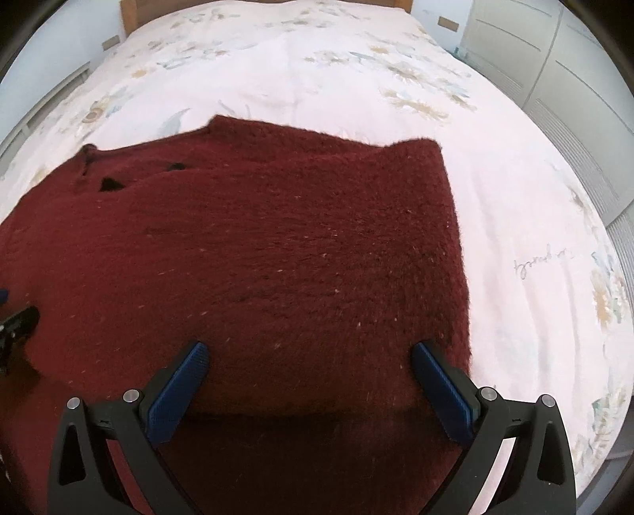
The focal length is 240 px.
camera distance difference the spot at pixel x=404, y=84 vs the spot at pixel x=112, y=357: 0.16 m
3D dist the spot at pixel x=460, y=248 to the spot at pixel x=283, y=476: 0.15 m
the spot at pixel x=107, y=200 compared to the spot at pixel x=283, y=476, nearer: the spot at pixel x=283, y=476
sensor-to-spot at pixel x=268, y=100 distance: 0.21 m
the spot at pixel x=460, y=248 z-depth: 0.12 m
